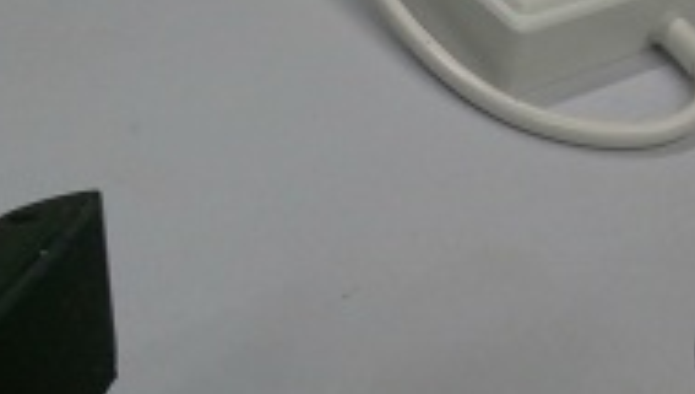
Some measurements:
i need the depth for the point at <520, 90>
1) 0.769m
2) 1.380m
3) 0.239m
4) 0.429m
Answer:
3
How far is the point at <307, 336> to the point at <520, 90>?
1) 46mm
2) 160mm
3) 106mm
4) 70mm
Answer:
3
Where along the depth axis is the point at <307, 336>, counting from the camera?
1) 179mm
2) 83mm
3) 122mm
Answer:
1
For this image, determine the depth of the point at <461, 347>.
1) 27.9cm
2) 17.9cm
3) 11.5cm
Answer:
2
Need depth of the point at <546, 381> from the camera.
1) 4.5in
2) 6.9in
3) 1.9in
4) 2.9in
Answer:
2
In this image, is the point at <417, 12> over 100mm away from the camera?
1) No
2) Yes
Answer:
2
